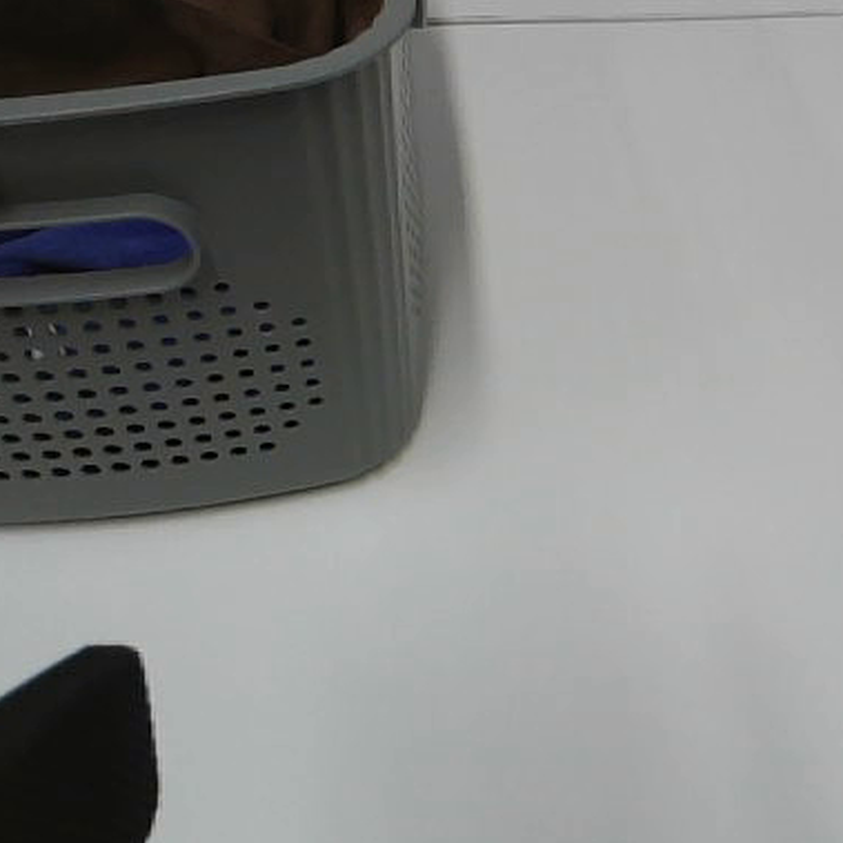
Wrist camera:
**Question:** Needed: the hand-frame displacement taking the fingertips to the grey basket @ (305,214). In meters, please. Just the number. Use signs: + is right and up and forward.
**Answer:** -0.082, 0.016, 0.235

